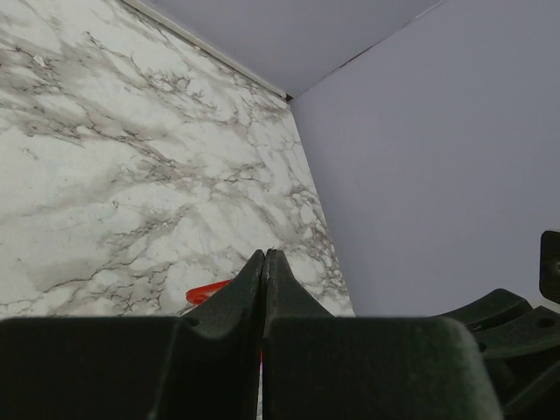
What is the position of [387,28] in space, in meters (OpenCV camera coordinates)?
(0.211, -0.378, 0.691)

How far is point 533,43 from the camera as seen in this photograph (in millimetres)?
572

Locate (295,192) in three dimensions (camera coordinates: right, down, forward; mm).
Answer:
(23, -42, 649)

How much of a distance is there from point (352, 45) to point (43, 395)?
2.618ft

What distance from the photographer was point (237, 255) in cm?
45.1

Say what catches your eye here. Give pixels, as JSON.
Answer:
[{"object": "key", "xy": [208, 292]}]

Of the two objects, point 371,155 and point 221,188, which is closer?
point 221,188

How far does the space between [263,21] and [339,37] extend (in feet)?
0.56

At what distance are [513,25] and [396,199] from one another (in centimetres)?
35.7

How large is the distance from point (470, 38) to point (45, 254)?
73.3 cm

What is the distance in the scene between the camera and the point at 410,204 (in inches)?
26.29

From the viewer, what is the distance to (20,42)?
1.026 ft

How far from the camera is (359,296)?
710 millimetres

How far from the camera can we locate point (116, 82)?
0.39 meters

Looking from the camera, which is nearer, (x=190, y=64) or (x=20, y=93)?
(x=20, y=93)

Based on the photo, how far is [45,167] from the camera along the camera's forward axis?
11.41 inches

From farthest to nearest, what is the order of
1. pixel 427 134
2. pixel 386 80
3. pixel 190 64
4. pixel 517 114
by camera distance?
pixel 386 80, pixel 427 134, pixel 517 114, pixel 190 64

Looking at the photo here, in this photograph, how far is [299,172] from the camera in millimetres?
698
